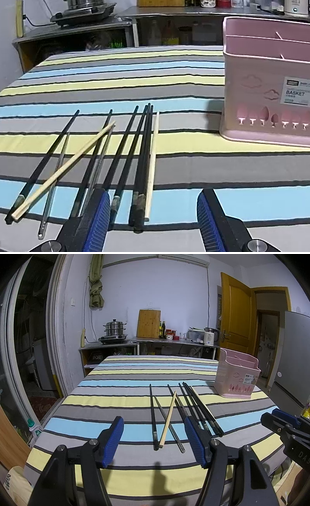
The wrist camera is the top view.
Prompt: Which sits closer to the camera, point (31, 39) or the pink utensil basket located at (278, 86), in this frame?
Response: The pink utensil basket located at (278, 86).

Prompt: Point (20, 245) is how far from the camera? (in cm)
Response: Approx. 20.2 cm.

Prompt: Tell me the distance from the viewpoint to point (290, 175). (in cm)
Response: Approx. 25.3 cm.

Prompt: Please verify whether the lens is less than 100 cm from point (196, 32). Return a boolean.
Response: False

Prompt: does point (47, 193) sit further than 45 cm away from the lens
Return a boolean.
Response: False

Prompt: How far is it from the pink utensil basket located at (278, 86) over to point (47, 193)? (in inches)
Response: Approx. 10.9 in.

